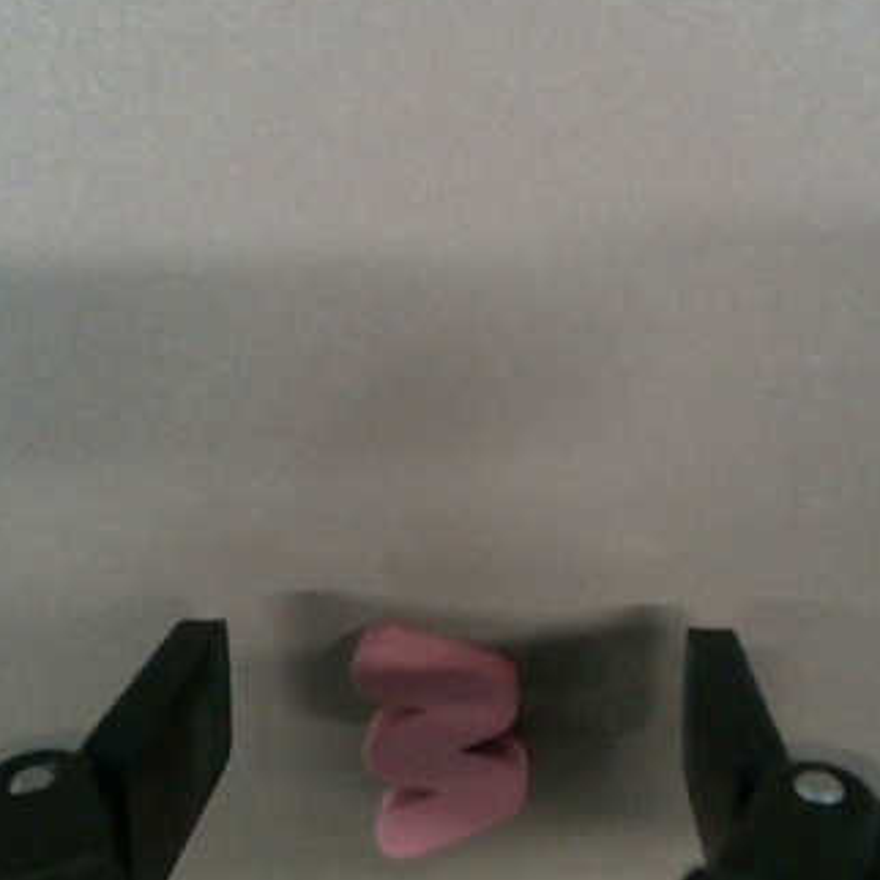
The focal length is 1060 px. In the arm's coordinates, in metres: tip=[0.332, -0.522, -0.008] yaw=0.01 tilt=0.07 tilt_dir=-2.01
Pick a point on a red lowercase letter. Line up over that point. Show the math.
Red lowercase letter: pixel (438, 741)
Where the gripper would land: (455, 701)
Offset right in the picture ≈ -0.002 m
Offset up in the picture ≈ -0.003 m
Picture right, in the arm's axes = (cos(yaw), sin(yaw)) = (cos(0.01), sin(0.01)) = (1.000, 0.010)
Picture up, in the arm's axes = (-sin(yaw), cos(yaw)) = (-0.010, 1.000)
Move = offset right * picture right + offset up * picture up = -0.002 * (1.000, 0.010) + (-0.003) * (-0.010, 1.000) = (-0.002, -0.003) m
Target = tip + move = (0.332, -0.522) + (-0.002, -0.003) = (0.330, -0.525) m
Distance to move = sqrt((-0.002)^2 + (-0.003)^2) = 0.004 m
Lined up to begin with (within 0.02 m)? 0.004 < 0.02, so yes
